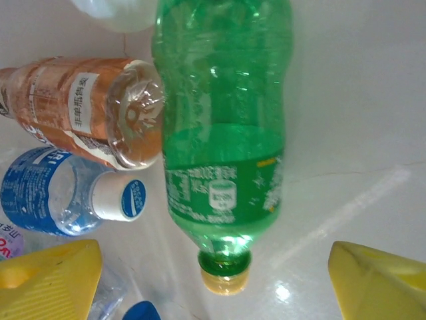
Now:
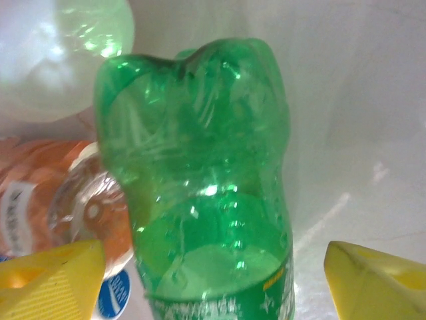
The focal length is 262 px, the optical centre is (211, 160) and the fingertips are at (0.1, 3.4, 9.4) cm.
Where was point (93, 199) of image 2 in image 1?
[132, 105]
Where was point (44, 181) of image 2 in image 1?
[105, 72]
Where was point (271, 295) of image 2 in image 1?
[263, 175]
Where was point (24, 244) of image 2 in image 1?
[84, 118]
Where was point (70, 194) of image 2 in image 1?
[123, 85]
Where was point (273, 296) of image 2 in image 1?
[264, 177]
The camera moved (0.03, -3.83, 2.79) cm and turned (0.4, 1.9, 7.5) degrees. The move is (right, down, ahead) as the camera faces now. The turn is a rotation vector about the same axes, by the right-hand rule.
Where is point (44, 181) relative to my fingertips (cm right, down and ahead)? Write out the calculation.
Match in image 1: (105, 72)
Lens distortion: small
Without the rotation = (105, 72) rotated by (-0.4, -1.9, -7.5) degrees = (84, 88)
Disparity in y = 88 - 181 = -93 px
Pixels from centre = 88 - 160 = -72 px
Depth = (focal length × move down - pixels from centre × move ahead) / disparity = (262 × (-3.83) - (-72) × 2.79) / (-93) = (-1003.46 - (-200.88)) / (-93) = -802.58 / (-93) = 8.6 cm
Right of the camera = (x - centre x) × depth / focal length = (44 - 211) × 8.6 / 262 = -5.5 cm
Down from the camera = (y - centre y) × depth / focal length = (181 - 160) × 8.6 / 262 = 0.7 cm
From the fingertips = (right, down, depth) - fingertips = (-5.5, 0.7, 8.6) - (0.1, 3.4, 9.4) = (-5.6, -2.7, -0.8) cm
Would closing now pinch that exact spot? no
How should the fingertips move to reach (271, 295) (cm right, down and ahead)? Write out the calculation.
Match in image 1: (263, 175)
Lens distortion: small
Without the rotation = (263, 175) rotated by (-0.4, -1.9, -7.5) degrees = (256, 170)
Disparity in y = 170 - 295 = -125 px
Pixels from centre = 170 - 160 = 10 px
Depth = (focal length × move down - pixels from centre × move ahead) / disparity = (262 × (-3.83) - 10 × 2.79) / (-125) = (-1003.46 - 27.9) / (-125) = -1031.36 / (-125) = 8.3 cm
Right of the camera = (x - centre x) × depth / focal length = (271 - 211) × 8.3 / 262 = 1.9 cm
Down from the camera = (y - centre y) × depth / focal length = (295 - 160) × 8.3 / 262 = 4.3 cm
From the fingertips = (right, down, depth) - fingertips = (1.9, 4.3, 8.3) - (0.1, 3.4, 9.4) = (1.8, 0.9, -1.1) cm
Would closing now pinch that exact spot? yes
